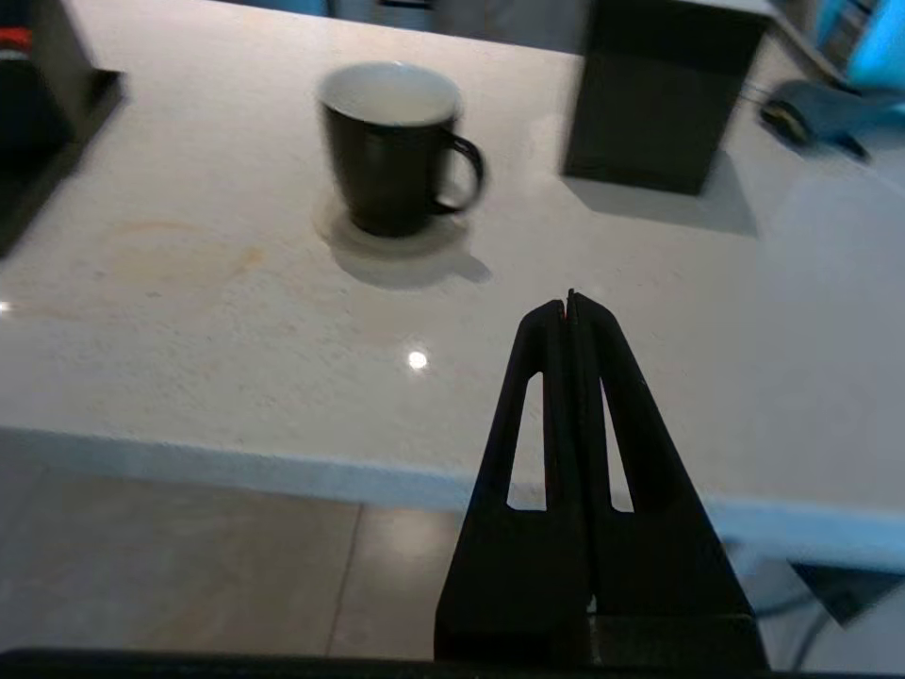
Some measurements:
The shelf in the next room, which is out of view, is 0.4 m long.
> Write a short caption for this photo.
A black gripper points towards a pale countertop with a few items on it.
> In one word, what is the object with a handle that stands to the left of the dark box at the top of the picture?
Mug
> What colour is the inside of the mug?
White
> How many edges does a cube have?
12 edges
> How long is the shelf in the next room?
0.4 m
> Let's figure out how wide the cup at (394,152) is.
8.0 cm
